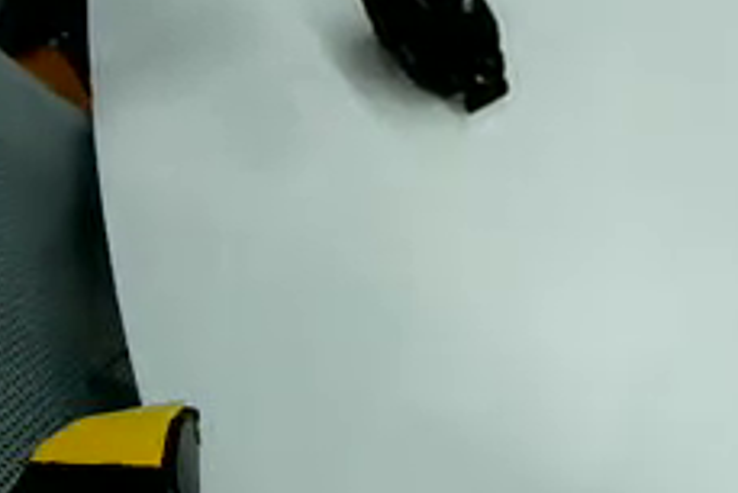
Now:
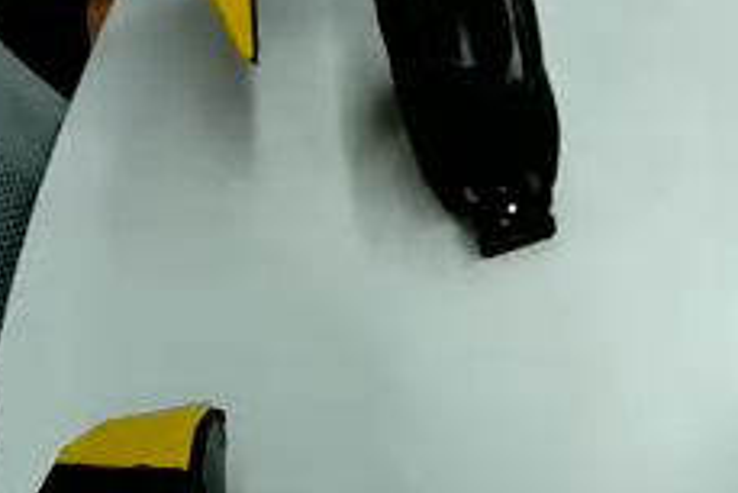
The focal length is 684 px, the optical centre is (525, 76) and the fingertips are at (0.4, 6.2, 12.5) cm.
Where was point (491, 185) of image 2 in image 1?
[465, 69]
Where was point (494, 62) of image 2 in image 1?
[451, 2]
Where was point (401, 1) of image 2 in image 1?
out of view
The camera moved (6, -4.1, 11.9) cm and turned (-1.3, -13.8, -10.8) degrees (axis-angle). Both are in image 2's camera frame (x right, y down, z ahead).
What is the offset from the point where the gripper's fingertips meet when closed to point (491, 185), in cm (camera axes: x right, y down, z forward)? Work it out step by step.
Match in image 1: (465, 69)
Lens distortion: small
Corrected for the turn = (465, 69) rotated by (1.3, 13.8, 10.8) degrees = (634, 58)
Parallax in x = 634 - 491 = 143 px
Pixels from centre = 634 - 525 = 109 px
Depth = (focal length × move right - pixels from centre × move ahead) / parallax = (684 × 6 - 109 × 11.9) / 143 = (4104 - 1297.1) / 143 = 2806.9 / 143 = 19.6 cm
Right of the camera = (x - centre x) × depth / focal length = (491 - 525) × 19.6 / 684 = -1.0 cm
Down from the camera = (y - centre y) × depth / focal length = (185 - 76) × 19.6 / 684 = 3.1 cm
From the fingertips = (right, down, depth) - fingertips = (-1.0, 3.1, 19.6) - (0.4, 6.2, 12.5) = (-1.4, -3.1, 7.1) cm
Between the fingers? no
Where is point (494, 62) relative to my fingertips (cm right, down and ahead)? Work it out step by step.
Match in image 1: (451, 2)
Lens distortion: small
Corrected for the turn = (451, 2) rotated by (1.3, 13.8, 10.8) degrees = (633, -11)
Parallax in x = 633 - 494 = 139 px
Pixels from centre = 633 - 525 = 108 px
Depth = (focal length × move right - pixels from centre × move ahead) / parallax = (684 × 6 - 108 × 11.9) / 139 = (4104 - 1285.2) / 139 = 2818.8 / 139 = 20.3 cm
Right of the camera = (x - centre x) × depth / focal length = (494 - 525) × 20.3 / 684 = -0.9 cm
Down from the camera = (y - centre y) × depth / focal length = (62 - 76) × 20.3 / 684 = -0.4 cm
From the fingertips = (right, down, depth) - fingertips = (-0.9, -0.4, 20.3) - (0.4, 6.2, 12.5) = (-1.3, -6.6, 7.8) cm
Between the fingers? no
